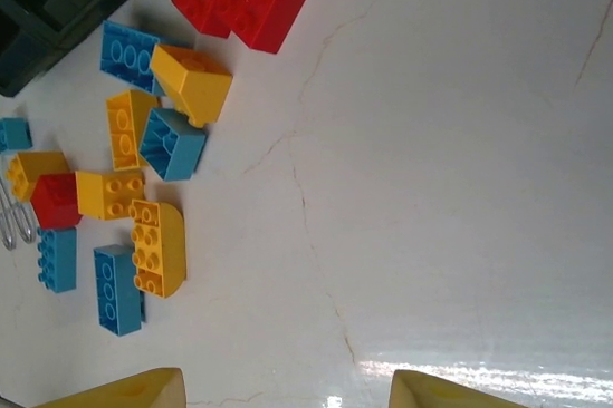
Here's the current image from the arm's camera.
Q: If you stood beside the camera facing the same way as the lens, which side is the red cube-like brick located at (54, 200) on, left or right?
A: Left
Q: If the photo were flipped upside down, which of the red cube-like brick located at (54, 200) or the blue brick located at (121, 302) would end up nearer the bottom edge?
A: The red cube-like brick
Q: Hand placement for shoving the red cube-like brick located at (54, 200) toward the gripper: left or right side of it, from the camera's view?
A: Left
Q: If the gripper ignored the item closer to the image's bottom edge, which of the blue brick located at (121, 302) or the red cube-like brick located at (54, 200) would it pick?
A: The red cube-like brick
